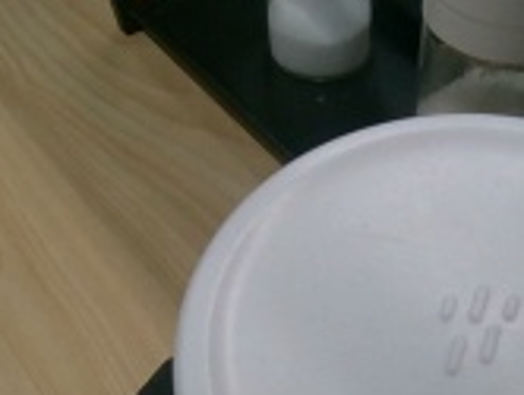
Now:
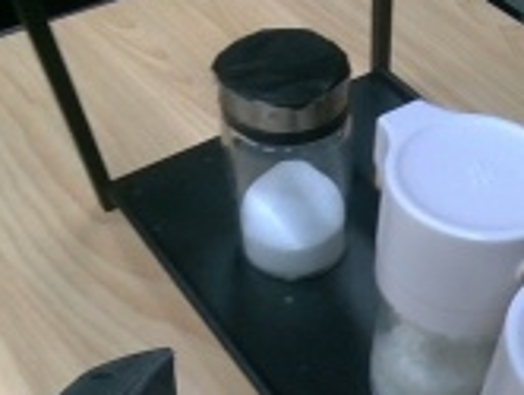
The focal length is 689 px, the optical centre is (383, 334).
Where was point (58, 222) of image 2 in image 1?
[80, 46]
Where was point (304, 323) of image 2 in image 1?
[338, 119]
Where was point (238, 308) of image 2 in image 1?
[272, 108]
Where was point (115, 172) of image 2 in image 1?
out of view
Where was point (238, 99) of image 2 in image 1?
out of view
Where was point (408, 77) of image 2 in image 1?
out of view
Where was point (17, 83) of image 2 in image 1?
out of view
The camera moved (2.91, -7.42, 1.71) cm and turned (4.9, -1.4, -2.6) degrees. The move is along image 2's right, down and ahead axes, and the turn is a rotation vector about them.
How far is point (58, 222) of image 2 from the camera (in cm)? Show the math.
Match in image 1: (80, 46)
Lens distortion: small
With the camera's turn undone = (80, 46) rotated by (-4.9, 1.4, 2.6) degrees = (121, 103)
Disparity in y = 103 - 222 = -119 px
Pixels from centre = 103 - 334 = -231 px
Depth = (focal length * move down - pixels from centre * move ahead) / disparity = (689 * (-7.42) - (-231) * 1.71) / (-119) = (-5112.38 - (-395.01)) / (-119) = -4717.37 / (-119) = 39.6 cm
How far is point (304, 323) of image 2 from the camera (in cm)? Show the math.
Match in image 1: (338, 119)
Lens distortion: small
With the camera's turn undone = (338, 119) rotated by (-4.9, 1.4, 2.6) degrees = (364, 181)
Disparity in y = 181 - 323 = -142 px
Pixels from centre = 181 - 334 = -153 px
Depth = (focal length * move down - pixels from centre * move ahead) / disparity = (689 * (-7.42) - (-153) * 1.71) / (-142) = (-5112.38 - (-261.63)) / (-142) = -4850.75 / (-142) = 34.2 cm
